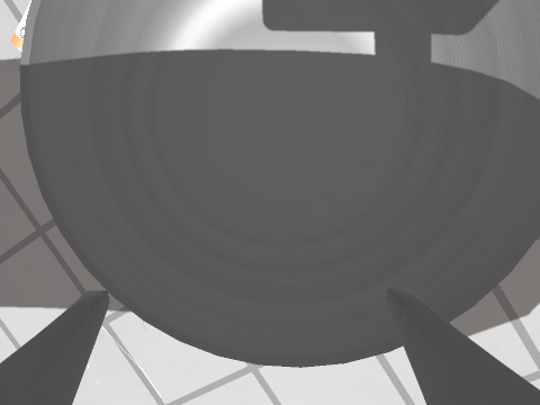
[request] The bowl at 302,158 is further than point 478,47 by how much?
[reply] 2.5 centimetres, approximately.
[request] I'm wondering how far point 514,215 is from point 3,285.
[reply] That's roughly 20.3 centimetres.
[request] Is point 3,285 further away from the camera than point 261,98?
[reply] yes
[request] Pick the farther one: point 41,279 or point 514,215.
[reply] Point 41,279 sits farther back.
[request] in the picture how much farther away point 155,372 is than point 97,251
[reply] That's about 4.5 centimetres.
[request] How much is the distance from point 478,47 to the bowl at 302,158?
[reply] It's about 6.1 centimetres.
